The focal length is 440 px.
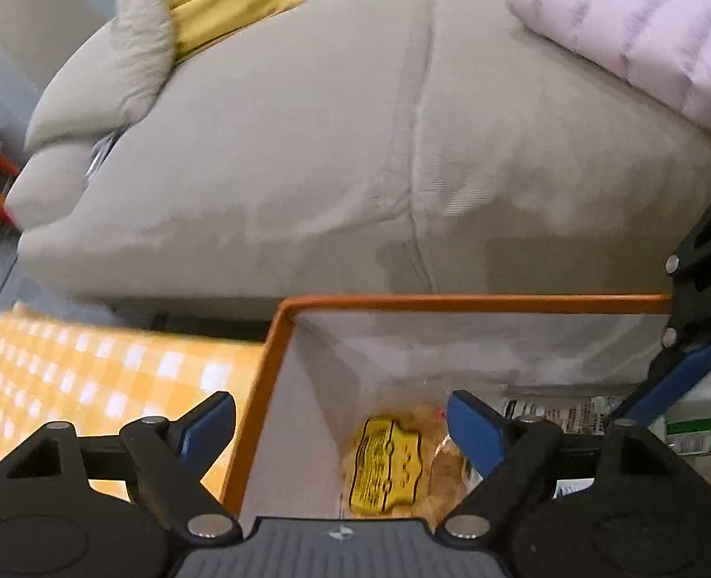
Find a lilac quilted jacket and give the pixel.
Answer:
(678,31)

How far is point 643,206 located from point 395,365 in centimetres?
28.0

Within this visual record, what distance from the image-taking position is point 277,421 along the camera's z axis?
0.630 ft

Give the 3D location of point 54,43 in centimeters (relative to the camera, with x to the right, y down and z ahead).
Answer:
(-165.2, -137.7, 170.8)

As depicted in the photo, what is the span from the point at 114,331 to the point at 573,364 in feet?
1.45

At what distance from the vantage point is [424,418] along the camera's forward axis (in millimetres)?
211

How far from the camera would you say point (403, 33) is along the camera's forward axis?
0.52 m

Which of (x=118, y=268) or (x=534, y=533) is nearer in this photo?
(x=534, y=533)

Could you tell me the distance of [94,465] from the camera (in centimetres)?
7.7

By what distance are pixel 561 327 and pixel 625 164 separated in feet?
0.83

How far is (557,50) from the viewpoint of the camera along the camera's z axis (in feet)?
1.22

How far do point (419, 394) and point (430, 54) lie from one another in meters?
0.42

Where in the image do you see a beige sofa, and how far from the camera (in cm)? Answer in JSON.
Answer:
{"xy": [368, 137], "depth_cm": 44.3}

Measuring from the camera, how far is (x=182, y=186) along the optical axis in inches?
21.71

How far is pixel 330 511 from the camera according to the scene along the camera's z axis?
22.5 cm

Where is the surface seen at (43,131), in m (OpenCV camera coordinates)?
(-0.717, -0.369, 0.773)

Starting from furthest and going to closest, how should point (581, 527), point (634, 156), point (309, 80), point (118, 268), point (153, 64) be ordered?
point (153, 64) > point (118, 268) > point (309, 80) > point (634, 156) > point (581, 527)

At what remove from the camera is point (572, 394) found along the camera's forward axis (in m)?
0.20

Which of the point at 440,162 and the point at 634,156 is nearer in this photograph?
the point at 634,156
